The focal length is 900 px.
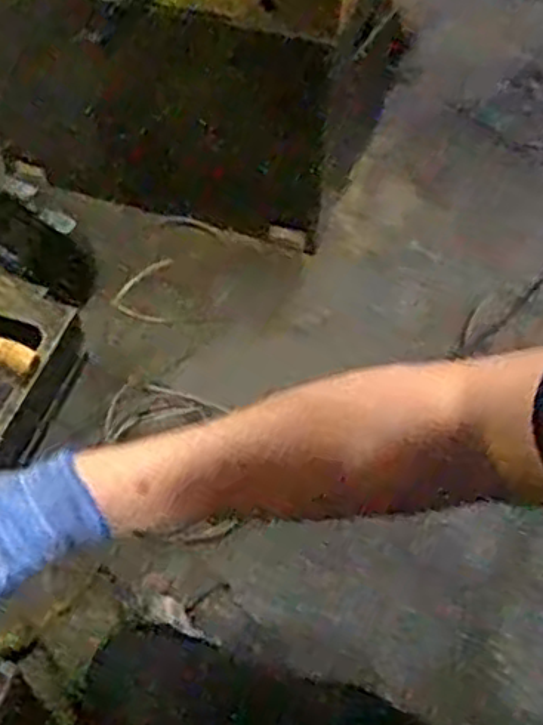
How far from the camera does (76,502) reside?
1.339 feet

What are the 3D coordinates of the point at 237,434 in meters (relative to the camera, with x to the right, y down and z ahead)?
(-0.017, 0.034, 0.428)

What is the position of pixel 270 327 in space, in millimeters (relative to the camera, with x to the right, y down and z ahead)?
(-7, -71, 1836)

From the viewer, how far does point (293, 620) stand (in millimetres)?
682

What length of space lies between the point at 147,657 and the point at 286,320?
1.272m

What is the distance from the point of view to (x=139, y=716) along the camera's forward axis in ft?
2.170

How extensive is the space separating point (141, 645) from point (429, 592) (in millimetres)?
222

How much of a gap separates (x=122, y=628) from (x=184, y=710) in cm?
7.5

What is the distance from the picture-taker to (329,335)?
1967mm

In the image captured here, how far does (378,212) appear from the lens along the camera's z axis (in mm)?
1799

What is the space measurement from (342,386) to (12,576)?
0.177 meters

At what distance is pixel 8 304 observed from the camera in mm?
621

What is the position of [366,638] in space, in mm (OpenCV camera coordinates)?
(70, 208, 689)

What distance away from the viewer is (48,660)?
660 millimetres

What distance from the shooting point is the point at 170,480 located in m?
0.421

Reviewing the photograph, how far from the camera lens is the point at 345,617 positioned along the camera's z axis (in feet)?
2.250
